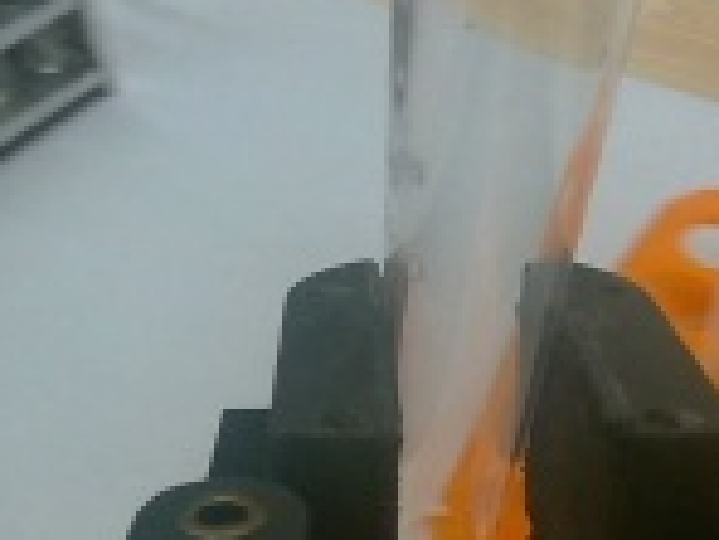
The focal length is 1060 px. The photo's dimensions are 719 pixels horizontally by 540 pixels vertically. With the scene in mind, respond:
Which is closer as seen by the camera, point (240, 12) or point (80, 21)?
point (80, 21)

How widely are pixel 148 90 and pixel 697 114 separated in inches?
7.66

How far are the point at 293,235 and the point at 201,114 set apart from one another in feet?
0.253

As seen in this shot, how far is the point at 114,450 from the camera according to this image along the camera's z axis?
27.2cm

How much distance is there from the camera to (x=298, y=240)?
327mm

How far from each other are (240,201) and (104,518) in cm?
12.2

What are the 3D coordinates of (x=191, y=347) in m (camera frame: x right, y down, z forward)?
(-0.047, 0.022, 0.297)

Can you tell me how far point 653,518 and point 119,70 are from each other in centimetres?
35.9

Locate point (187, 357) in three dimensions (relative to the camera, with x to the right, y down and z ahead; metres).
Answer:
(-0.048, 0.025, 0.294)

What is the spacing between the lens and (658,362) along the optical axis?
0.084 m

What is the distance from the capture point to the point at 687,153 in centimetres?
34.3

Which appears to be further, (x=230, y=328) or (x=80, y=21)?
(x=80, y=21)

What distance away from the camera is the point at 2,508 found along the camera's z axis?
0.855 feet

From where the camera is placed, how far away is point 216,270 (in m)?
0.320

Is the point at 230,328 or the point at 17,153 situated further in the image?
the point at 17,153

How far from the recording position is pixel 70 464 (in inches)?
10.60

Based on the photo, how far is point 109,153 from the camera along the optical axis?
367 millimetres
